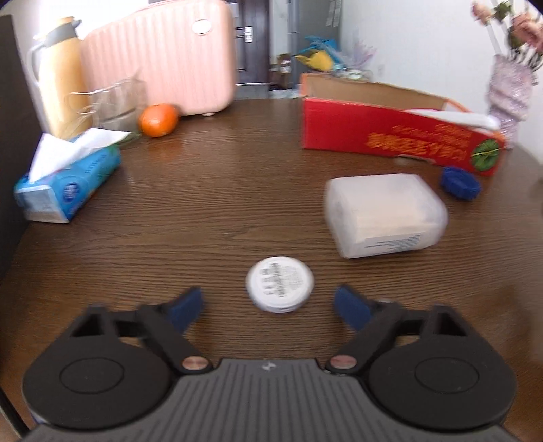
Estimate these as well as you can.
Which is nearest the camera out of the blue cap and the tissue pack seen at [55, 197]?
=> The tissue pack.
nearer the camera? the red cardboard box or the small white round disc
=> The small white round disc.
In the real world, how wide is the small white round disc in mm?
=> 43 mm.
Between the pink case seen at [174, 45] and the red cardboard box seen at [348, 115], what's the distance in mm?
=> 312 mm.
